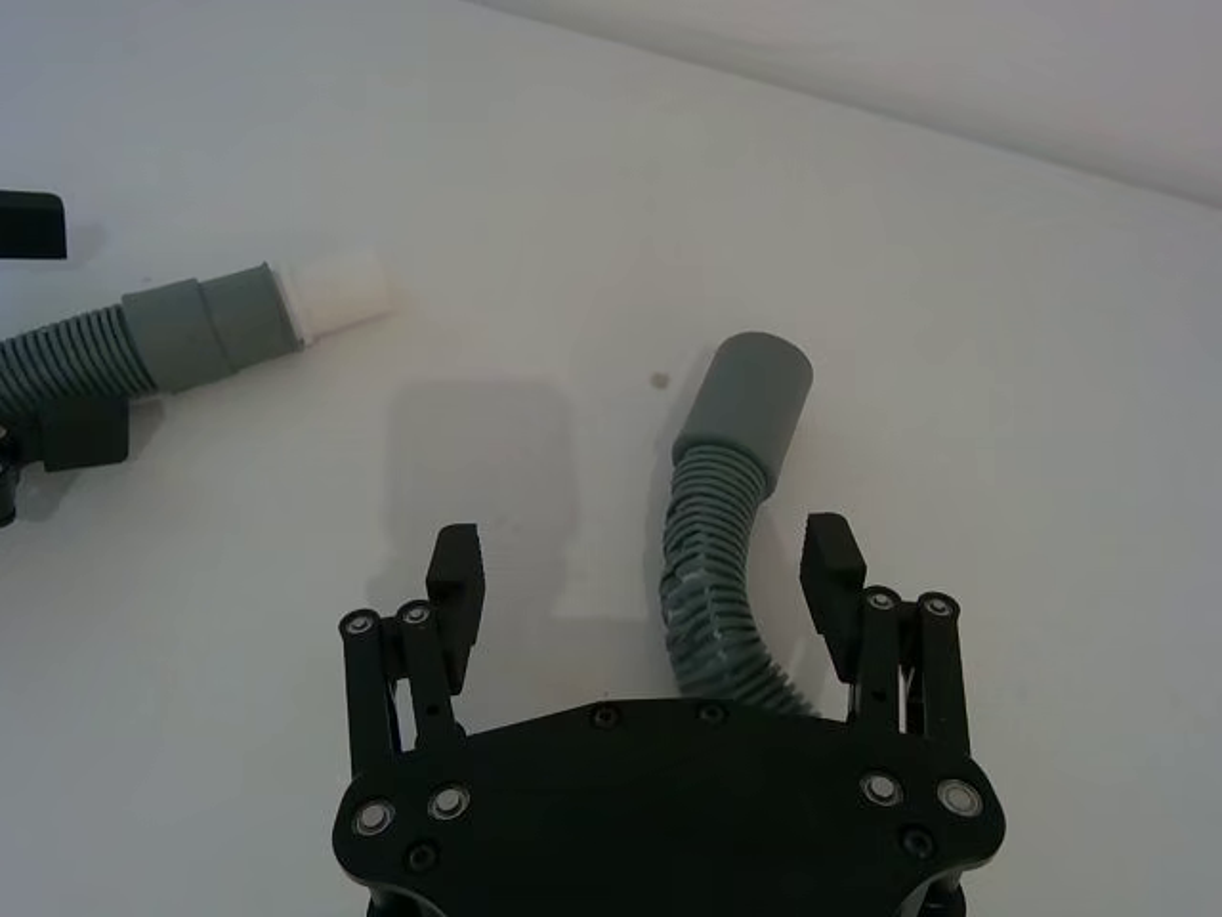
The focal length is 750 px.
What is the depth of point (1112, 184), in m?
0.285
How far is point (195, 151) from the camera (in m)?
0.250
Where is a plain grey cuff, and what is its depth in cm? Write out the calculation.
Location: (751, 394)
Opposite edges: (699, 385), (794, 425)
Span in pixels = √((794 − 699)² + (425 − 385)²) = 103 px
Real span ≈ 2.6 cm
Distance from the camera = focal length × real span ÷ span in pixels = 750 × 2.6 ÷ 103 = 18.9 cm
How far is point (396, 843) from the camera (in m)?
0.100
